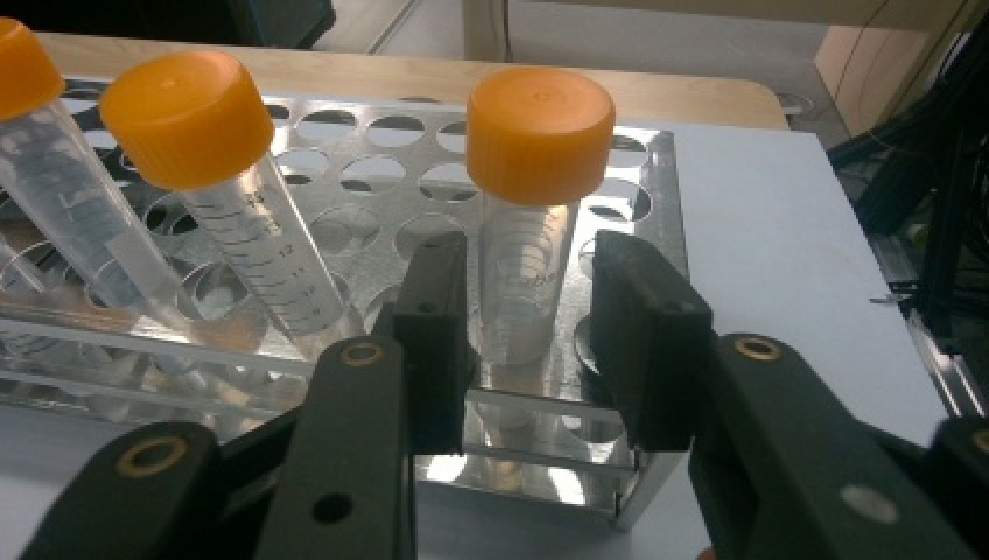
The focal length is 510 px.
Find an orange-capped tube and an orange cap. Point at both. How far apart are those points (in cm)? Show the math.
Orange-capped tube: pixel (539, 110), depth: about 6.4 cm
Orange cap: pixel (183, 113), depth: about 6.7 cm
Gap in the image plane: about 4.7 cm
Depth gap = 6.7 - 6.4 = 0.3 cm
Distance = sqrt(gap in the image plane^2 + depth gap^2) = sqrt(4.7^2 + 0.3^2) = 4.7 cm
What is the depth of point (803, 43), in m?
1.956
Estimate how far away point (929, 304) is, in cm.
102.6
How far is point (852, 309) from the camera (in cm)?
20.9
